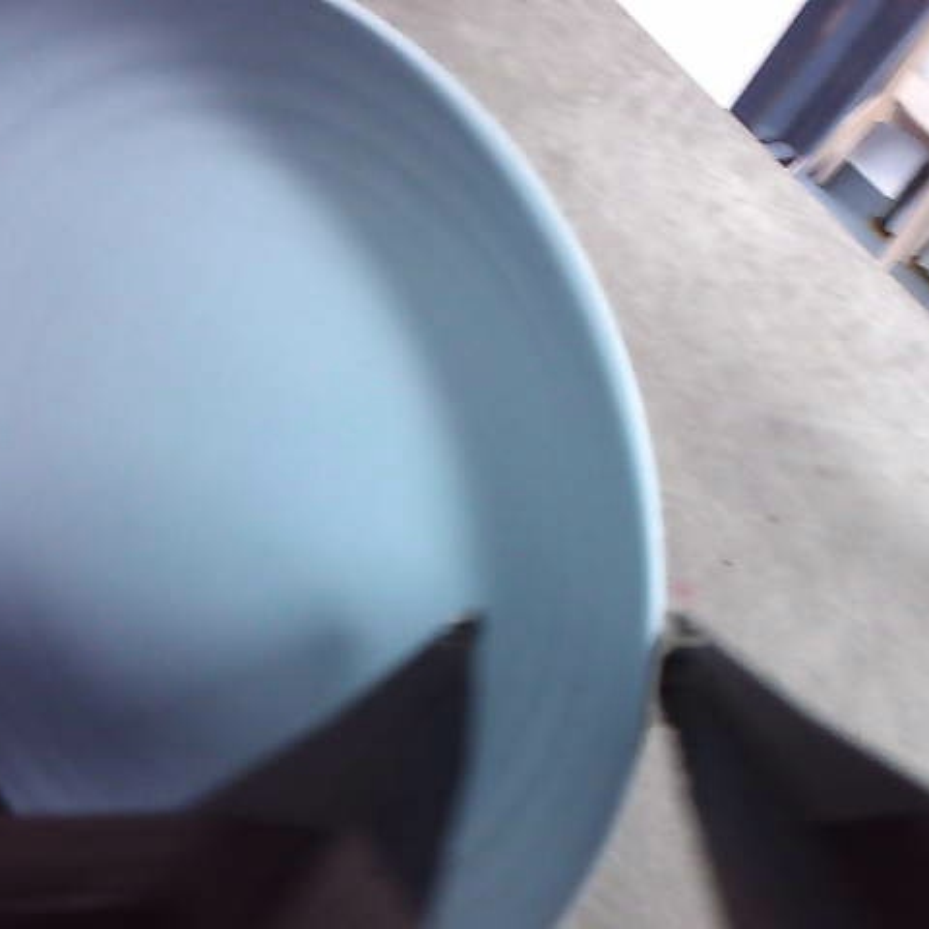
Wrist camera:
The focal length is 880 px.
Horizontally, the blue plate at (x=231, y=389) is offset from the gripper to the left.
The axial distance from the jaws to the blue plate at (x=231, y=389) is 50 millimetres.
